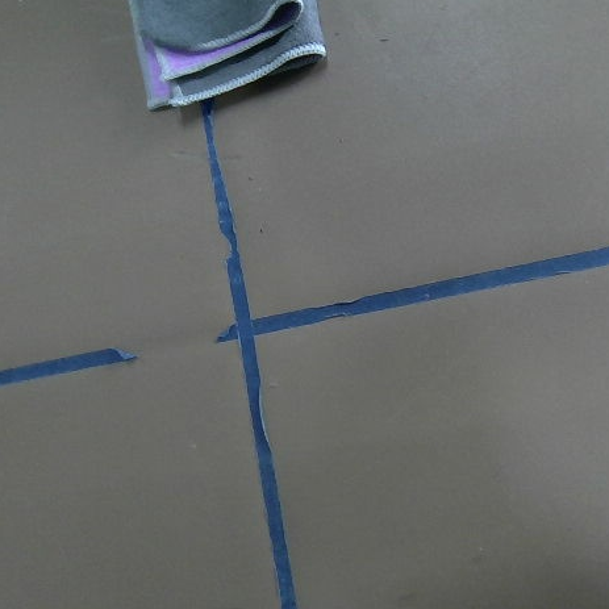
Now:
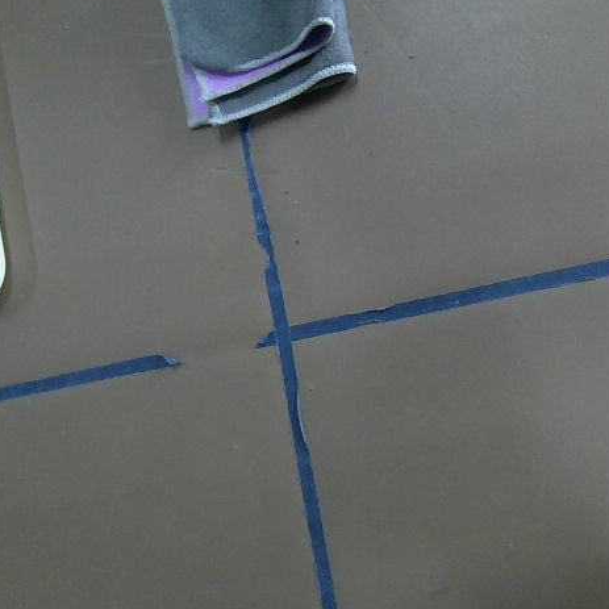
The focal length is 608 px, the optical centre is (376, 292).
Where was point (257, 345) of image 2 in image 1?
[217, 339]
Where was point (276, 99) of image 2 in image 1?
[241, 80]
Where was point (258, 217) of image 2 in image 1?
[220, 204]
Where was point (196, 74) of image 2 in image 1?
[157, 52]
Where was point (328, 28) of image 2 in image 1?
[296, 6]
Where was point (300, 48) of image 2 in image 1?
[267, 27]
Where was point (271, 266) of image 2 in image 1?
[233, 256]
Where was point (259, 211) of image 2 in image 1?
[222, 197]
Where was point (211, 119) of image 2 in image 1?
[171, 99]
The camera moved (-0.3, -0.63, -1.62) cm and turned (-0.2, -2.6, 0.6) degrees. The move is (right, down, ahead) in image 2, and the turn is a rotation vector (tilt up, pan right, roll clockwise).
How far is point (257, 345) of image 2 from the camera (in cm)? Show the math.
Same point in image 1: (217, 339)
Lens distortion: small
Without the rotation = (217, 339) rotated by (0.2, 2.6, -0.6) degrees = (247, 338)
Parallax in x = 247 − 257 = -10 px
Pixels from centre = 247 − 376 = -129 px
Depth = (focal length × move right − pixels from centre × move ahead) / parallax = (608 × (-0.3) − (-129) × (-1.62)) / (-10) = (-182.4 − 208.98) / (-10) = -391.38 / (-10) = 39.1 cm
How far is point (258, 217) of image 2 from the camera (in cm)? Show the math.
Same point in image 1: (220, 204)
Lens distortion: small
Without the rotation = (220, 204) rotated by (0.2, 2.6, -0.6) degrees = (248, 204)
Parallax in y = 204 − 217 = -13 px
Pixels from centre = 204 − 292 = -88 px
Depth = (focal length × move down − pixels from centre × move ahead) / parallax = (608 × (-0.63) − (-88) × (-1.62)) / (-13) = (-383.04 − 142.56) / (-13) = -525.6 / (-13) = 40.4 cm
